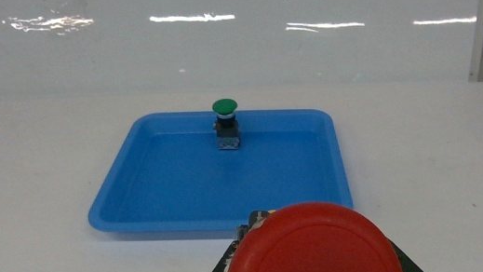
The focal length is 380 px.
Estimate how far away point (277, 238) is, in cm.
6.9
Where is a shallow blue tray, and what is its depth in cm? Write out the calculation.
Location: (171, 182)
Edges: (106, 177), (343, 170)
Span in pixels = √((343 − 106)² + (177 − 170)²) = 237 px
True span ≈ 32.3 cm
Depth = focal length × true span / span in pixels = 380 × 32.3 / 237 = 51.8 cm
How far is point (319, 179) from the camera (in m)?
0.541
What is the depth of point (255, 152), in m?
0.589
